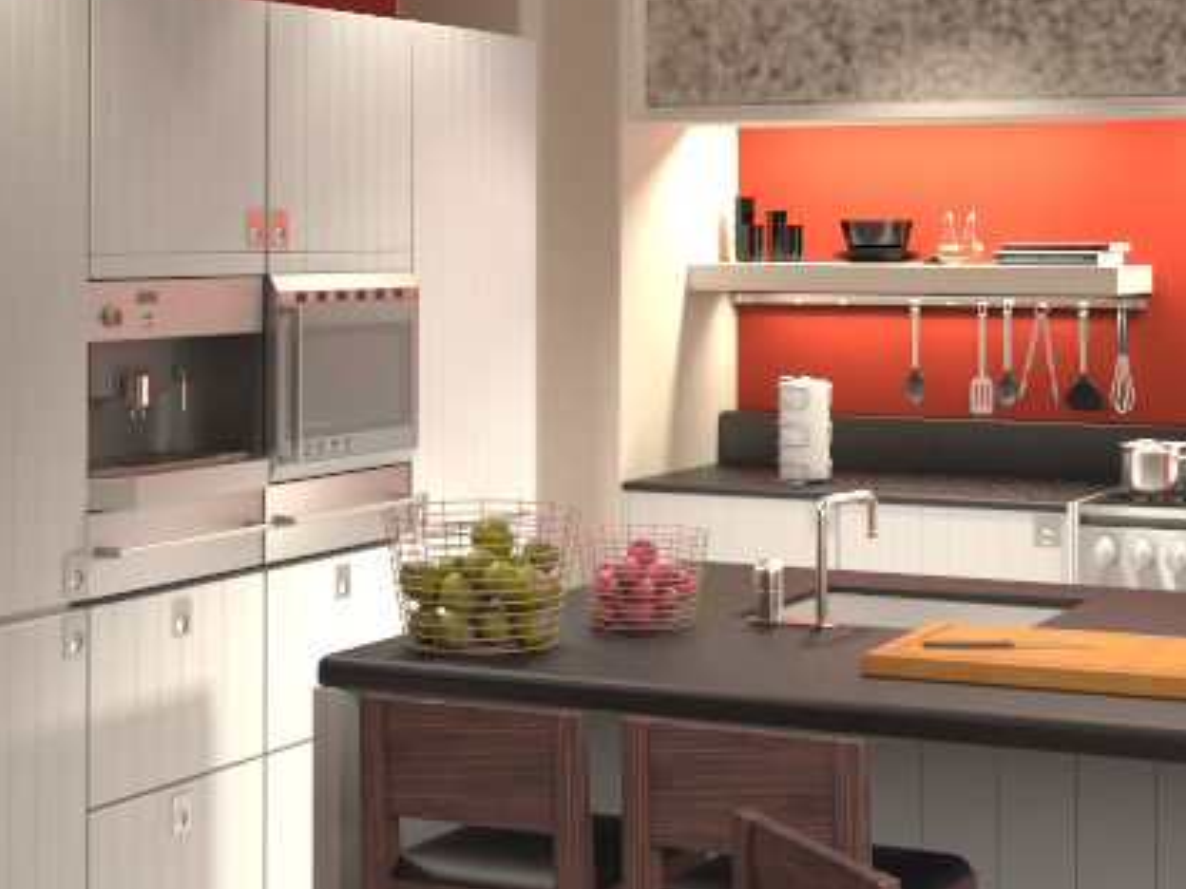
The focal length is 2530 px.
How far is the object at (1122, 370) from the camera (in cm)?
758.7
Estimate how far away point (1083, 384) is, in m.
7.635
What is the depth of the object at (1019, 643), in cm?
415.2
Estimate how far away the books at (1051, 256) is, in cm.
749.9
